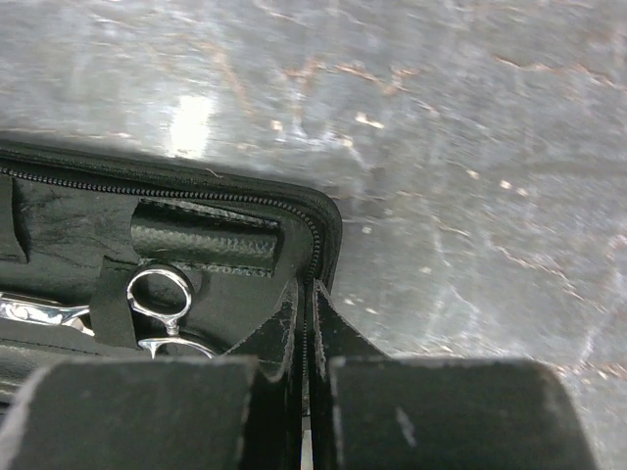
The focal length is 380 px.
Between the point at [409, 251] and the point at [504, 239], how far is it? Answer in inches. Approx. 1.5 inches.
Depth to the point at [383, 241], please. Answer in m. Approx. 0.155 metres.
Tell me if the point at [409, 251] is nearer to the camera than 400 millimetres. Yes.
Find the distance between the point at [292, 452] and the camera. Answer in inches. Approx. 2.7 inches.
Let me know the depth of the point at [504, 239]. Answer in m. Approx. 0.153 metres.
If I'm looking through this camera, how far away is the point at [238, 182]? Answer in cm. Approx. 14.8 centimetres.
